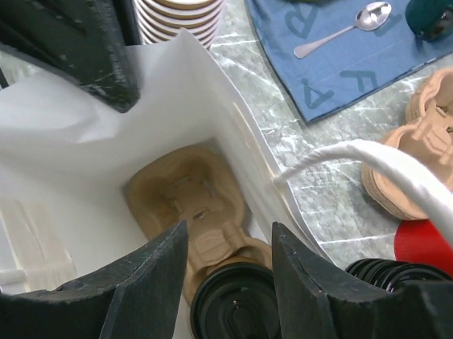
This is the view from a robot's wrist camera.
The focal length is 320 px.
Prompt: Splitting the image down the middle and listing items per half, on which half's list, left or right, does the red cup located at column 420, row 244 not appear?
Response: Left.

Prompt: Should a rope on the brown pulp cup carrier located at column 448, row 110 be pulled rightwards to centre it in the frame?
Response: No.

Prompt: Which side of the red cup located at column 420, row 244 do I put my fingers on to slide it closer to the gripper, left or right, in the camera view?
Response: Right.

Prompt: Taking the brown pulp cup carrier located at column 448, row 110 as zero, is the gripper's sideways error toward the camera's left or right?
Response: Left.

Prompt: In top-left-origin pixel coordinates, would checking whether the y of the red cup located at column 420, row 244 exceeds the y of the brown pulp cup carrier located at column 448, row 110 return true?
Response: Yes.

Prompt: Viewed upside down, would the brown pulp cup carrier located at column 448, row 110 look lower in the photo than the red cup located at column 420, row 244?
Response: Yes.

